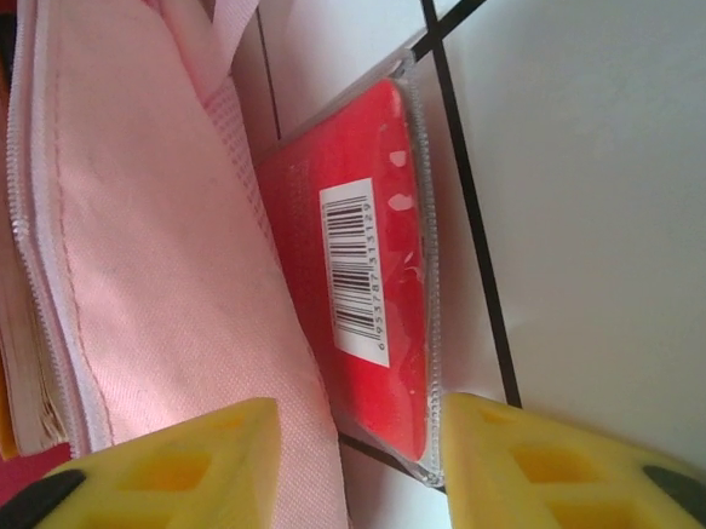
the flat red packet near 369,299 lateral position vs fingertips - 0.2 cm to the right.
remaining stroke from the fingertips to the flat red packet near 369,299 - 2.3 cm.
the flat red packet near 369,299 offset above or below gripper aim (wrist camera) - 1.3 cm up.
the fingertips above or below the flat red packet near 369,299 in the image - Below.
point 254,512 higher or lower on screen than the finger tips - Lower.
